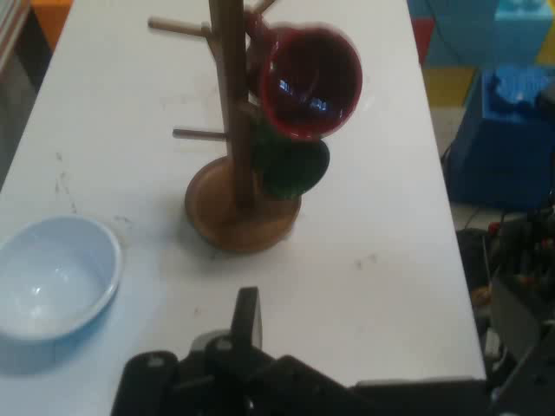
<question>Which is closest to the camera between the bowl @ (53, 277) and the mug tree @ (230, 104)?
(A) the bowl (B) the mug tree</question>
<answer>B</answer>
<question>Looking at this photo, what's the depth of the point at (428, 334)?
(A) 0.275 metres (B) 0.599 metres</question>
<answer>B</answer>
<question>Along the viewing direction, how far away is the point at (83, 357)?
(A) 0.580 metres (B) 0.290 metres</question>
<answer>A</answer>
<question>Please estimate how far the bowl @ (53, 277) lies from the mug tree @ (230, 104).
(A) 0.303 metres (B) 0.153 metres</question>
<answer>A</answer>
